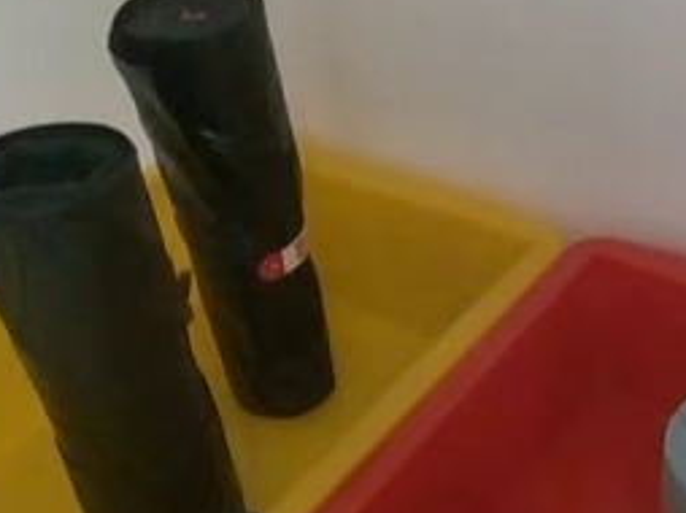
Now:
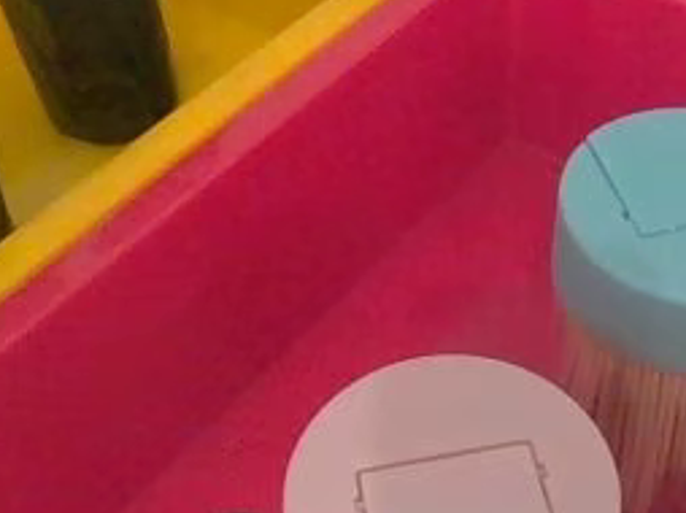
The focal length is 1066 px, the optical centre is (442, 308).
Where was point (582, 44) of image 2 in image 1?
[654, 328]
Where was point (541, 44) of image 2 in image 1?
[623, 328]
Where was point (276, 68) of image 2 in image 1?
[442, 366]
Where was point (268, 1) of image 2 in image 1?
[402, 300]
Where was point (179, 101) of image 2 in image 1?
[343, 380]
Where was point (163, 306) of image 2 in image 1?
out of view
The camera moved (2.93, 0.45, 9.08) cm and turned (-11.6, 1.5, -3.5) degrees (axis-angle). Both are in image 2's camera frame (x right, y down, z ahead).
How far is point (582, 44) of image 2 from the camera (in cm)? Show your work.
Same point in image 1: (654, 328)
Lens distortion: small
With the camera's turn undone = (654, 328) rotated by (11.6, -1.5, 3.5) degrees = (633, 123)
Shift in y = 123 - 44 = 79 px
Pixels from centre = 123 - 308 = -185 px
Depth = (focal length * move down - pixels from centre * move ahead) / shift = (1066 * 0.45 - (-185) * 9.08) / 79 = (479.7 - (-1679.8)) / 79 = 2159.5 / 79 = 27.3 cm
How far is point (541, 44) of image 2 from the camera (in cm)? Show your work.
Same point in image 1: (623, 328)
Lens distortion: small
With the camera's turn undone = (623, 328) rotated by (11.6, -1.5, 3.5) degrees = (602, 121)
Shift in y = 121 - 44 = 77 px
Pixels from centre = 121 - 308 = -187 px
Depth = (focal length * move down - pixels from centre * move ahead) / shift = (1066 * 0.45 - (-187) * 9.08) / 77 = (479.7 - (-1697.96)) / 77 = 2177.66 / 77 = 28.3 cm
